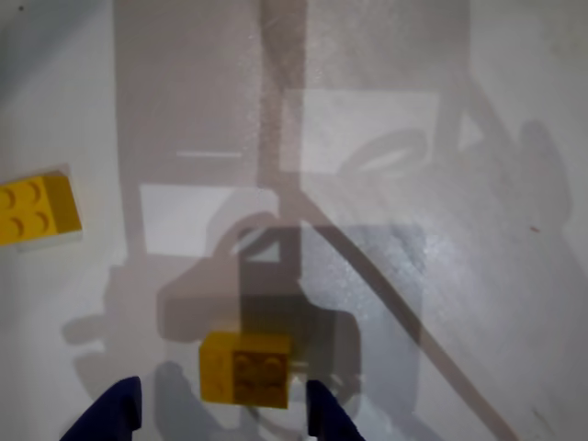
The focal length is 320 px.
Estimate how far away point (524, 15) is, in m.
0.075
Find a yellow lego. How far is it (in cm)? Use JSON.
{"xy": [38, 206], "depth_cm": 9.5}
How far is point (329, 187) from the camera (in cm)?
8.9
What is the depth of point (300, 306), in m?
0.096
